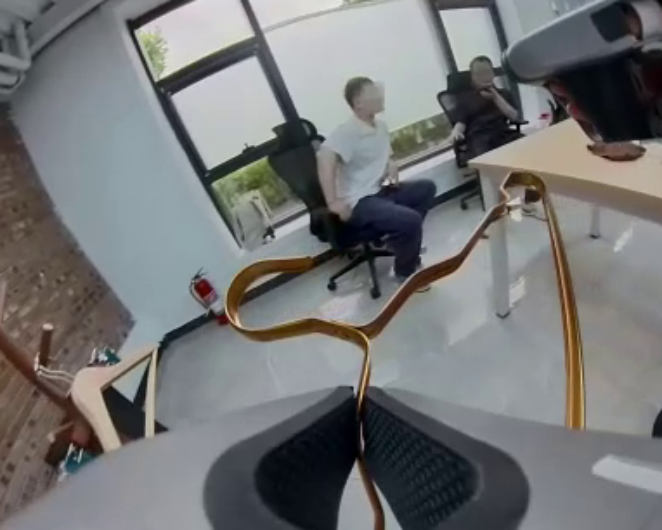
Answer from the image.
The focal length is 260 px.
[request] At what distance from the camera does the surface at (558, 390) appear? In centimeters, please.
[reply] 70.2cm.
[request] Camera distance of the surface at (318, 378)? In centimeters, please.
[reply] It's about 125.1cm away.
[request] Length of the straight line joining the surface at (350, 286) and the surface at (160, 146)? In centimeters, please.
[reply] Around 173.9cm, point to point.
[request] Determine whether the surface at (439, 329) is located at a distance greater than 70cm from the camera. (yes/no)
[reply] Yes
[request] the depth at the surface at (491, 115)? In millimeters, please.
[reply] The surface at (491, 115) sits about 1687mm away.
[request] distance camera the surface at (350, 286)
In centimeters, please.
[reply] Somewhere near 180.1cm.
